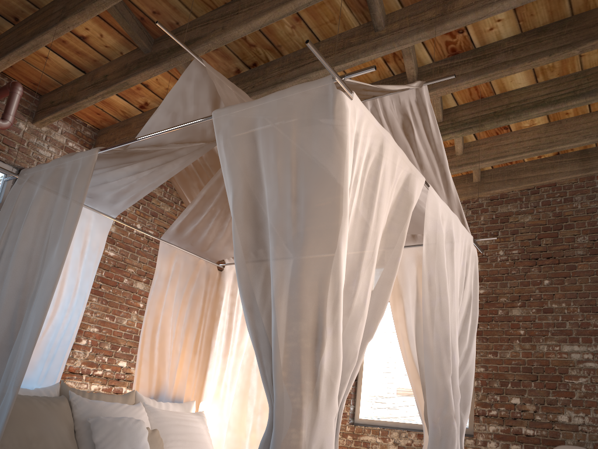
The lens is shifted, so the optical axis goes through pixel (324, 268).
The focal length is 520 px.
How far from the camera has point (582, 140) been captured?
4305 mm

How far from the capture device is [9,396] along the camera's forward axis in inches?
92.4

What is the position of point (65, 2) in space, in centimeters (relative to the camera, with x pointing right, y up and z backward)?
(-172, 176, -340)

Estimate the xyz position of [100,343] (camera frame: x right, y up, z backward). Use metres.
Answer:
(-2.14, -0.71, -4.91)

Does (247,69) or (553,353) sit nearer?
(247,69)

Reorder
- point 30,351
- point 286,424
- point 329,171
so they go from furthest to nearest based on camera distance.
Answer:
point 30,351 > point 329,171 > point 286,424

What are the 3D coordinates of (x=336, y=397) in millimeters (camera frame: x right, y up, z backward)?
(42, -425, -1710)

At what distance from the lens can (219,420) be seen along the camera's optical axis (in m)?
4.09

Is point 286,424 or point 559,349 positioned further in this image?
point 559,349

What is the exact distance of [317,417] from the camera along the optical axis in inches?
65.5

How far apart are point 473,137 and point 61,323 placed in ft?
12.3

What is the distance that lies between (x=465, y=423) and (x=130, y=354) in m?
3.59

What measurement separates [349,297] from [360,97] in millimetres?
1272

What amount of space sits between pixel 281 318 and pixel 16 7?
11.1 ft

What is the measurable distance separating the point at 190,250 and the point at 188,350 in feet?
2.66

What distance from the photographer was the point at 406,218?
2.33 metres

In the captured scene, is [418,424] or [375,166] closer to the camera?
[375,166]

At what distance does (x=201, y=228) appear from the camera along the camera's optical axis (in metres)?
4.02

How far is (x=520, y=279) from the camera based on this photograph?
4866mm

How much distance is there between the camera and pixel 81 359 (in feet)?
15.5

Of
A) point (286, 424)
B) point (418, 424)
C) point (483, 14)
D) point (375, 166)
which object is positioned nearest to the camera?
point (286, 424)

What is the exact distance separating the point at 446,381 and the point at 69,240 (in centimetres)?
206

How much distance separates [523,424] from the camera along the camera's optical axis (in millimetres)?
4475
